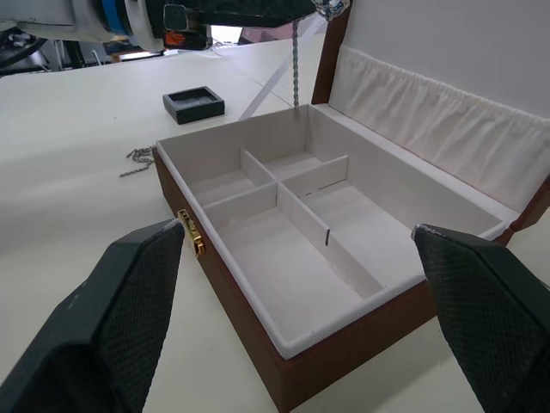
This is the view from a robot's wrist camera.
- deeper of the point at (494, 183) and the point at (137, 151): the point at (137, 151)
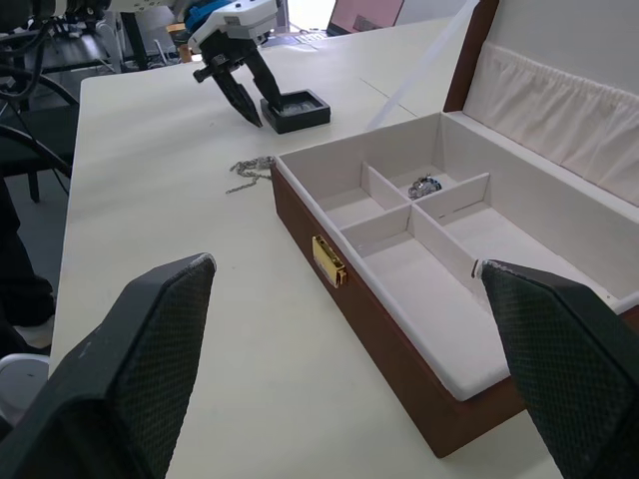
- deeper of the point at (86, 348) and the point at (461, 272): the point at (461, 272)
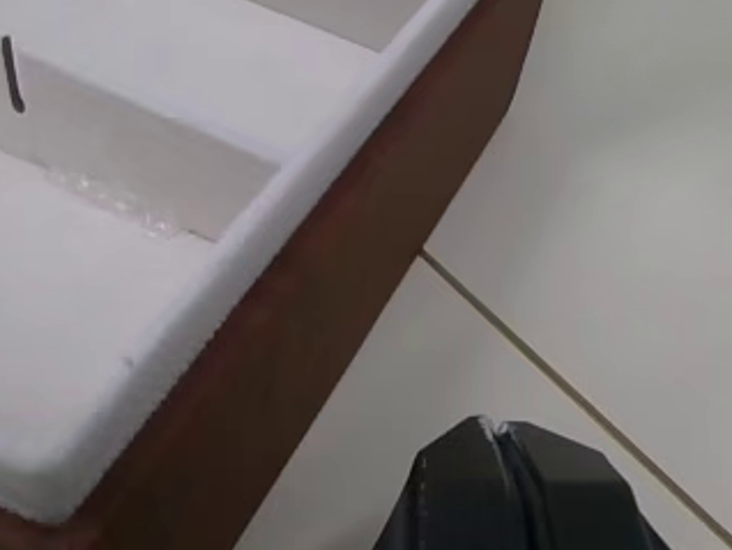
- deeper of the point at (475, 385) and the point at (136, 489): the point at (475, 385)
